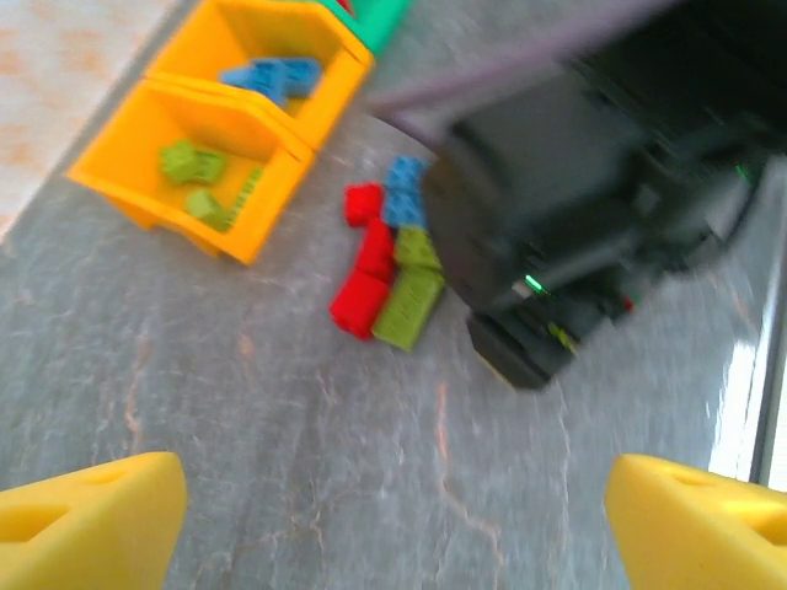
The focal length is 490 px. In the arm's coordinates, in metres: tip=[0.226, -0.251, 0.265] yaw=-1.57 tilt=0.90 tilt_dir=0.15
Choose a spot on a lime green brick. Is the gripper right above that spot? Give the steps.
Lime green brick: pixel (408, 307)
Spot straight below the gripper: (468, 506)
Gap right in the image ≈ -0.036 m
Gap up in the image ≈ 0.141 m
Image right, in the arm's axes = (cos(yaw), sin(yaw)) = (cos(-1.57), sin(-1.57)) = (0.001, -1.000)
Image up, in the arm's axes = (-sin(yaw), cos(yaw)) = (1.000, 0.001)
Move = gap right × image right + gap up × image up = -0.036 × (0.001, -1.000) + 0.141 × (1.000, 0.001) = (0.141, 0.036) m
Target = tip + move = (0.226, -0.251) + (0.141, 0.036) = (0.367, -0.215) m
Length of the move = √(0.141² + 0.036²) = 0.146 m
Lined up (within 0.02 m)? 0.146 ≥ 0.02, so no
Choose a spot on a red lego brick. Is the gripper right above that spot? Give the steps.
Red lego brick: pixel (357, 307)
Spot straight below the gripper: (468, 506)
Gap right in the image ≈ -0.072 m
Gap up in the image ≈ 0.137 m
Image right, in the arm's axes = (cos(yaw), sin(yaw)) = (cos(-1.57), sin(-1.57)) = (0.001, -1.000)
Image up, in the arm's axes = (-sin(yaw), cos(yaw)) = (1.000, 0.001)
Move = gap right × image right + gap up × image up = -0.072 × (0.001, -1.000) + 0.137 × (1.000, 0.001) = (0.137, 0.072) m
Target = tip + move = (0.226, -0.251) + (0.137, 0.072) = (0.363, -0.179) m
Length of the move = √(0.137² + 0.072²) = 0.155 m
Lined up (within 0.02 m)? 0.155 ≥ 0.02, so no
